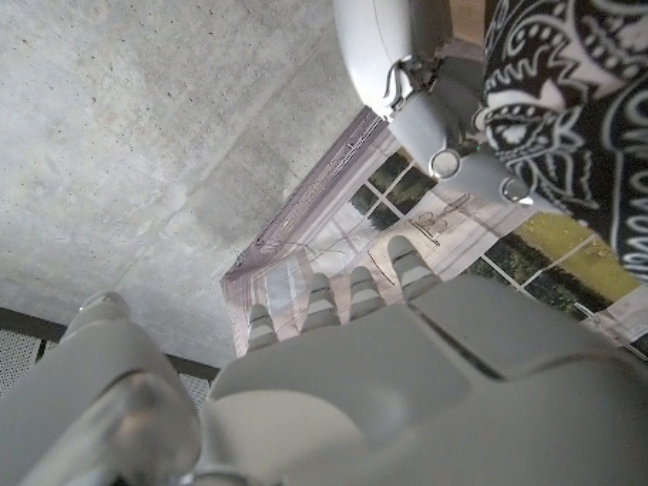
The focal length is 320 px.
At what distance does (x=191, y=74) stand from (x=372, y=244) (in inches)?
24.30

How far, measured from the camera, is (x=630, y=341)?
44.0 cm

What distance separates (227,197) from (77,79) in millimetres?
502

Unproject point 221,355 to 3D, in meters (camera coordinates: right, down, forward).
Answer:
(-0.532, 0.533, 1.546)

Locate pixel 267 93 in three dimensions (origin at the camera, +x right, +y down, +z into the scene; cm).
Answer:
(-17.1, -39.6, 91.0)

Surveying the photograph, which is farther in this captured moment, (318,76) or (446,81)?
(318,76)

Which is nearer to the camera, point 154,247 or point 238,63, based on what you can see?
point 238,63

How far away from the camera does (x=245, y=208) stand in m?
1.109

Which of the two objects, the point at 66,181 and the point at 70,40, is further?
the point at 66,181

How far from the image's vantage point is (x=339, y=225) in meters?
0.853

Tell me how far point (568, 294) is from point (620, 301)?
4.7 cm

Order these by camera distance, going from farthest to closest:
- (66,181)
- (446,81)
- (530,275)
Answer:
(66,181) → (530,275) → (446,81)

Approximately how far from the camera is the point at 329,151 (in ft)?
3.193

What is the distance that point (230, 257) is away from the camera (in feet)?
3.957

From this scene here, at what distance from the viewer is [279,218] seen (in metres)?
1.018

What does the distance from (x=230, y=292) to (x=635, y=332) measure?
82.9 centimetres

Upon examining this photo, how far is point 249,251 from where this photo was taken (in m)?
1.054

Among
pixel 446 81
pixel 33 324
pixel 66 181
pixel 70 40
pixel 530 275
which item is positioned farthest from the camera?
pixel 33 324

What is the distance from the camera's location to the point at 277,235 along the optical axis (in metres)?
1.004

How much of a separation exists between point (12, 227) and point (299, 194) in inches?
34.84

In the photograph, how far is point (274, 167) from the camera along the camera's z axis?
1.061 meters

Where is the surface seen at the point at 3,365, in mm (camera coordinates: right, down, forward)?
(-1025, 362, 841)

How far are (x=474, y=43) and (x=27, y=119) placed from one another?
42.64 inches
